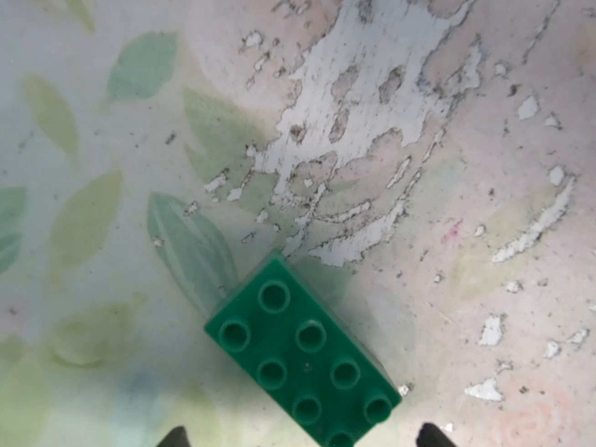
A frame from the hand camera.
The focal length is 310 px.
The camera is separated from the bench located at <490, 106> by 4.3 in.
From the viewpoint of this photo, the spot at <37, 108> is 4.0 in away.
Measured point to point, the green brick located at <302, 366> and the bench located at <490, 106> are 4.1 in apart.
